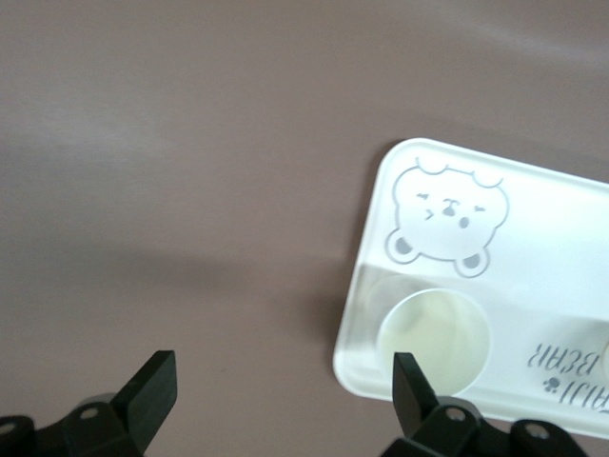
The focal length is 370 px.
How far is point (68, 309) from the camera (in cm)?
30.1
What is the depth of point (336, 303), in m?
0.315
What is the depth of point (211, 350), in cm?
31.3
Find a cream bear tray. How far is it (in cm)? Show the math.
Pixel: (481, 275)
Edge pixels: (470, 400), (511, 161)
Apparent size = √((511 - 470)² + (400 - 161)²) = 242 px
Physical size ≈ 21.4 cm
Depth = focal length × physical size / apparent size = 370 × 21.4 / 242 = 32.7 cm
